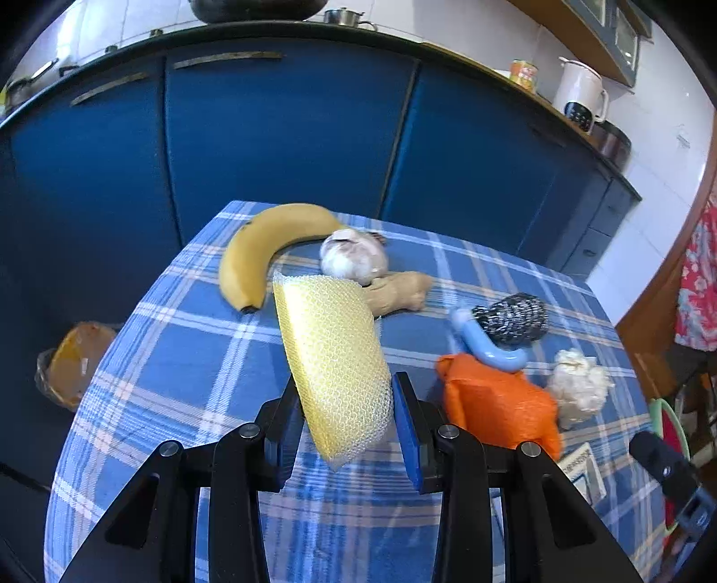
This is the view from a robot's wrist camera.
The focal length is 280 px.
- Assess if the orange bag seen at (x=498, y=403) is at a larger distance from the camera than the garlic bulb seen at (x=353, y=258).
- no
- what depth is the white crumpled wad seen at (x=578, y=388) at
Report lengths in m.
- 0.136m
- Estimate depth: the blue-handled steel scourer seen at (x=515, y=321). Report lengths in m.
- 0.188m
- Depth of the ginger root seen at (x=400, y=294) from the viewer in m?
- 0.201m
- How far apart, point to point, are the garlic bulb seen at (x=353, y=258) and the blue plaid worktop seen at (x=179, y=358) in m?
- 0.144m
- Does the blue plaid worktop seen at (x=179, y=358) lie beyond 0.069m of the camera?
- yes
- How far does the camera sit from the surface at (x=266, y=252) in m?
- 0.209m
- depth of the banana seen at (x=268, y=250)
Report lengths in m.
- 0.213m
